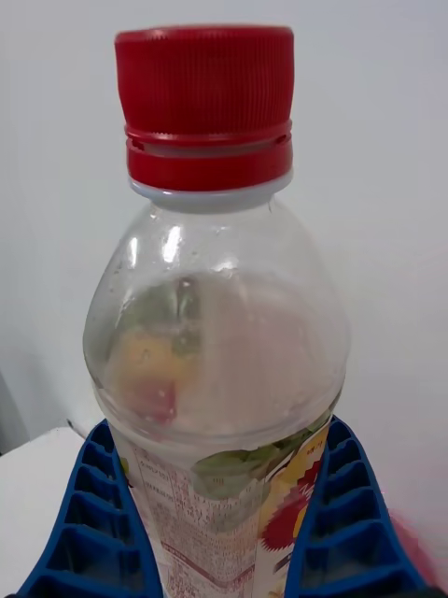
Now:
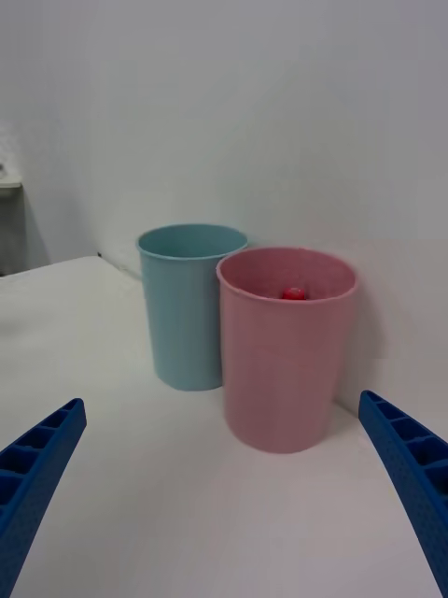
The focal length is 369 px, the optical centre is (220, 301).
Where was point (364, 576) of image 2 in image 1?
out of view
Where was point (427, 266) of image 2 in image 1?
out of view
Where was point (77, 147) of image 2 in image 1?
[27, 306]
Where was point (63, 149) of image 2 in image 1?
[14, 306]
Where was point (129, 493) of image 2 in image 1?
out of view
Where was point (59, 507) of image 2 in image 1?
out of view
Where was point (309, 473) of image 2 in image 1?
out of view
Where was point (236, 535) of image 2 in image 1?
out of view
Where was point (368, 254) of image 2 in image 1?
[423, 507]
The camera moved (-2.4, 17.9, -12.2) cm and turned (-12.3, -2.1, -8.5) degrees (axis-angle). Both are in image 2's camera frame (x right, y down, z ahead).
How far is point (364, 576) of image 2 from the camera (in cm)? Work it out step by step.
Same point in image 1: out of view, so can't triangulate
Depth ≈ 33.9 cm
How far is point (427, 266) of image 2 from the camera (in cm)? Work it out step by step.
Same point in image 1: out of view, so can't triangulate
Depth ≈ 38.9 cm
